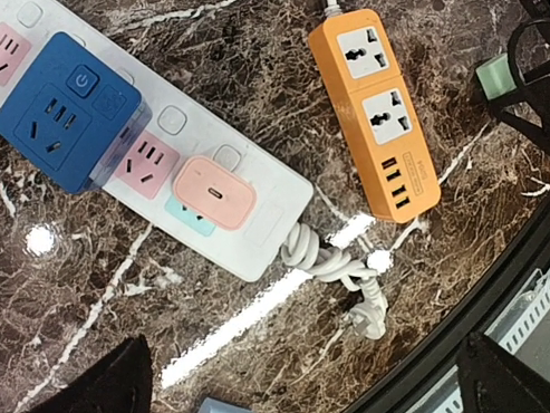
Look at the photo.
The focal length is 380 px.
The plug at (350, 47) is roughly 5.5 centimetres across.
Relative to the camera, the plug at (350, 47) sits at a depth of 26.2 centimetres.
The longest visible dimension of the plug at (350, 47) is 15.7 centimetres.
